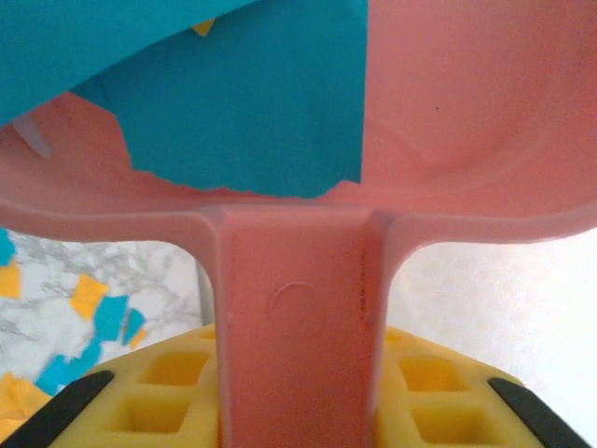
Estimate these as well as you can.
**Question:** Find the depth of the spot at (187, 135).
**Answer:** 8.9 centimeters

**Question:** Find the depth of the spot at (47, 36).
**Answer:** 7.9 centimeters

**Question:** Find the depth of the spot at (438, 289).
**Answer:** 78.7 centimeters

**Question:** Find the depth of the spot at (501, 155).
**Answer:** 8.2 centimeters

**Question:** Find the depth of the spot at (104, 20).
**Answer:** 8.0 centimeters

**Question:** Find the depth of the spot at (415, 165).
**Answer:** 8.7 centimeters

